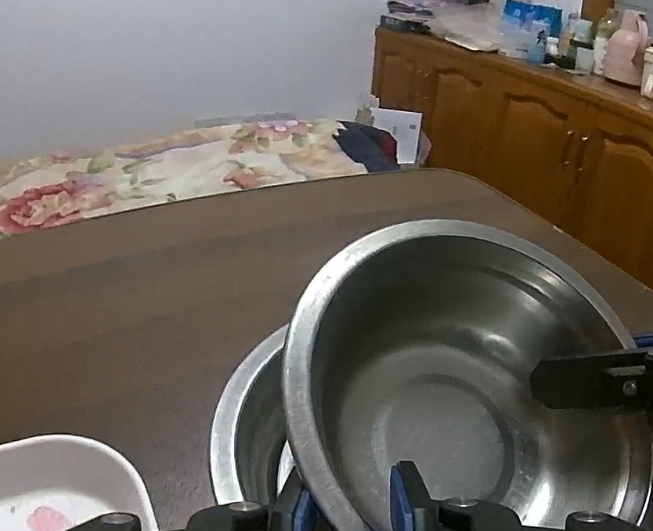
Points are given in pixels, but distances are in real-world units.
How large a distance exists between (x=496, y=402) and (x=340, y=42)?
2.302 metres

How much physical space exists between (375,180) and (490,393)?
1.159 feet

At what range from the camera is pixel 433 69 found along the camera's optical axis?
2022mm

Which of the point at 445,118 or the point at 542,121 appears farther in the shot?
the point at 445,118

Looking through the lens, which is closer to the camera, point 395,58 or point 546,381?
point 546,381

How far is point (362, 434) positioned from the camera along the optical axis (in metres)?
0.173

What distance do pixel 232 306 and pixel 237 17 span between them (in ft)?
6.553

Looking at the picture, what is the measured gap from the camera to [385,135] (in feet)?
5.144

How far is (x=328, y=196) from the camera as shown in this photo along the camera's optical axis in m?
0.486

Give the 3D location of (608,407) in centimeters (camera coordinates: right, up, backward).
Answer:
(9.2, -4.5, -17.0)

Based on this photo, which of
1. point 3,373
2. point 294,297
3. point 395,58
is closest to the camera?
point 3,373

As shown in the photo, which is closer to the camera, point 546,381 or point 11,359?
point 546,381

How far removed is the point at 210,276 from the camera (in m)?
0.363

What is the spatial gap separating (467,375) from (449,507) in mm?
99

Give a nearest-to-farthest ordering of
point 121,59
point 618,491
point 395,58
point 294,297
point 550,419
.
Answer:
point 618,491
point 550,419
point 294,297
point 121,59
point 395,58

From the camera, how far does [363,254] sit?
0.174 m

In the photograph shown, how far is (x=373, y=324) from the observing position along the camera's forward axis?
0.185 metres

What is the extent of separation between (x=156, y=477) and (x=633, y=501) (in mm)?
182

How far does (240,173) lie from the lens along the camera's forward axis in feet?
4.192

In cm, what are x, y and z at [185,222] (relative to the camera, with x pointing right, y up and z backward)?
(-10.6, 3.4, -43.3)

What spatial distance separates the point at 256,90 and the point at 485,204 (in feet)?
6.218

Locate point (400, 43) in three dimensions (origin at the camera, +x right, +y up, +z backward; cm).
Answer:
(27.9, 88.5, -217.8)

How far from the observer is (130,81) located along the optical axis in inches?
78.45
